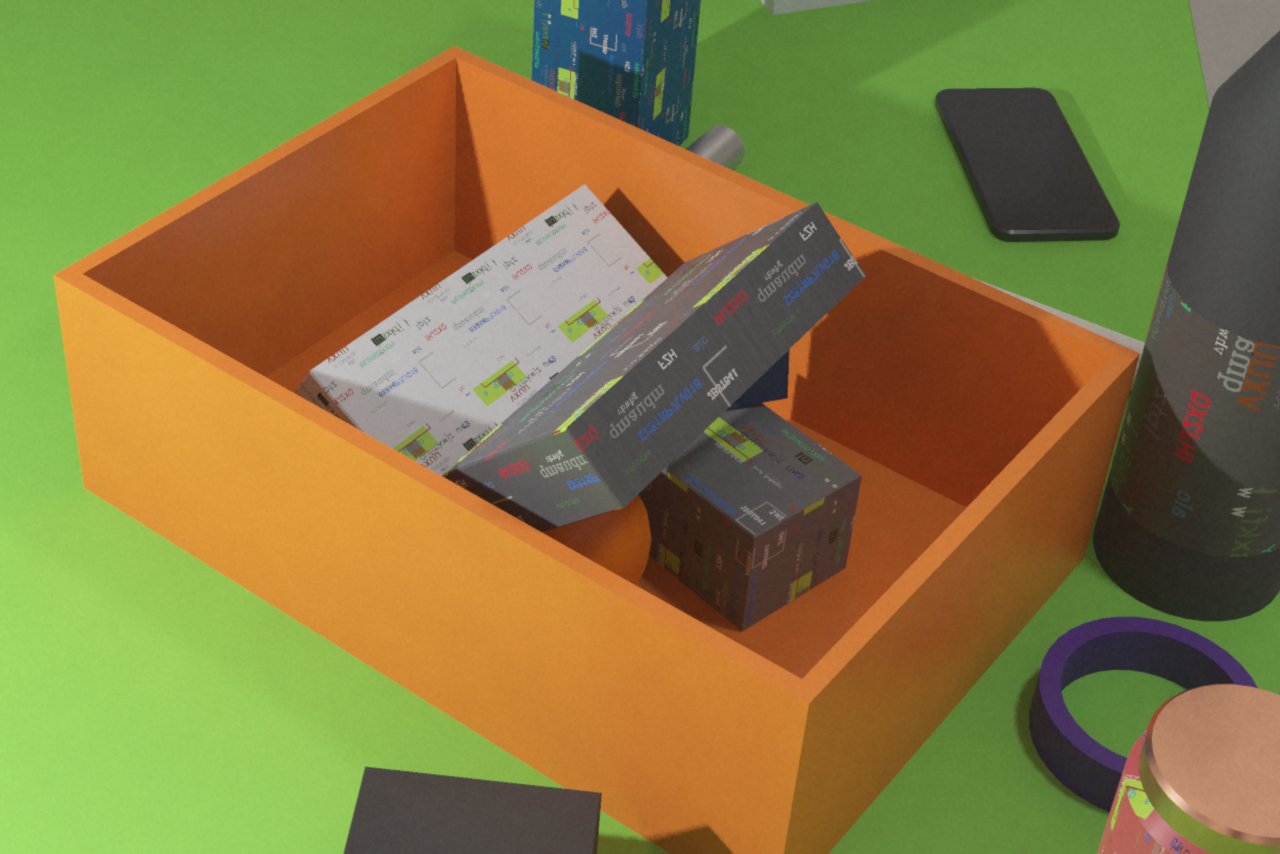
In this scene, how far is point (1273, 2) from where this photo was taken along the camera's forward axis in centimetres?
286.1

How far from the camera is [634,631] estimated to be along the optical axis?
2.505 feet

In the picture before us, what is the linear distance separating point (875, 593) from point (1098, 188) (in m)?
0.368

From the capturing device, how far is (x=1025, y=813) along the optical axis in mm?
848

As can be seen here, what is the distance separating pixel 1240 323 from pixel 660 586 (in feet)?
0.894

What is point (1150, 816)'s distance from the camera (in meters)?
0.728

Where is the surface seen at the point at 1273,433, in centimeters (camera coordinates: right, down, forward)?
(26.3, 0.3, 87.0)

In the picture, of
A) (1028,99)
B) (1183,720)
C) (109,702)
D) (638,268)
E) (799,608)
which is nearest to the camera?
(1183,720)

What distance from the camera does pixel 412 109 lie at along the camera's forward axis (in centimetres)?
103.1

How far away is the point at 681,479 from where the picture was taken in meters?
0.901

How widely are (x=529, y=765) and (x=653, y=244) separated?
28.9 centimetres

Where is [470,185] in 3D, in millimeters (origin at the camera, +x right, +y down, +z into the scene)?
(-87, -125, 1084)

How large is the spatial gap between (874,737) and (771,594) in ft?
0.388

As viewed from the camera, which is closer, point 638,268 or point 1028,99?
point 638,268

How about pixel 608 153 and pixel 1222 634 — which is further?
pixel 608 153

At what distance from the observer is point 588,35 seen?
1122 mm

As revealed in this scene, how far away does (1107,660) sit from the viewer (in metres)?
0.908
